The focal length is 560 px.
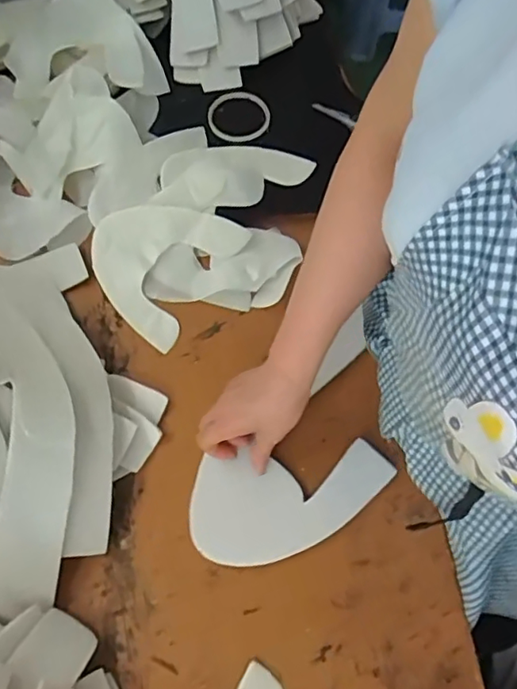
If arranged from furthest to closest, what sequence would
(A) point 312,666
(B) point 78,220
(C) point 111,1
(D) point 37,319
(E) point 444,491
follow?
(C) point 111,1 → (B) point 78,220 → (D) point 37,319 → (A) point 312,666 → (E) point 444,491

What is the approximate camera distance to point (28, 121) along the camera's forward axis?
72.7cm

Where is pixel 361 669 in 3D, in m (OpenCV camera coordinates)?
(0.097, 0.309, 0.524)

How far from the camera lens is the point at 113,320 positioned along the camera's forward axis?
66.9cm

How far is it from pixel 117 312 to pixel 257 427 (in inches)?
9.40

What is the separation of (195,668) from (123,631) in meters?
0.077

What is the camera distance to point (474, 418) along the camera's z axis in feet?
0.925

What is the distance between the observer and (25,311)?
614 mm

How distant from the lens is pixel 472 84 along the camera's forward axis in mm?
252

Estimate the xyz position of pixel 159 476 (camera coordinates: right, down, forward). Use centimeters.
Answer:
(-10.6, 14.3, 59.8)

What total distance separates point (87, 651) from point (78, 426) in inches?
8.22

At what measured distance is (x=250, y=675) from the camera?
0.513 meters

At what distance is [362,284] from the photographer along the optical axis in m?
0.486

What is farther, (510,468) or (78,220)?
(78,220)

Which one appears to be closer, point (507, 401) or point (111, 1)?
point (507, 401)

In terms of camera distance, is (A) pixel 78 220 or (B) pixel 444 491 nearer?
(B) pixel 444 491

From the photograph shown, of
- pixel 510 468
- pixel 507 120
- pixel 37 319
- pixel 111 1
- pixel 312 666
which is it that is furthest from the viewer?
pixel 111 1

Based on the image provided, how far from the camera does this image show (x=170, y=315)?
670 millimetres

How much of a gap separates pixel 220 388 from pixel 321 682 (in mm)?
312

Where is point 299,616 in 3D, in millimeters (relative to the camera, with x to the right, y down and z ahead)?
(40, 266, 541)

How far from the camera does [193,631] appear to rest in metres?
0.534

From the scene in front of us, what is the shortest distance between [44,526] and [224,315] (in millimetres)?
300

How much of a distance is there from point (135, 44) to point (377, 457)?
2.047 feet
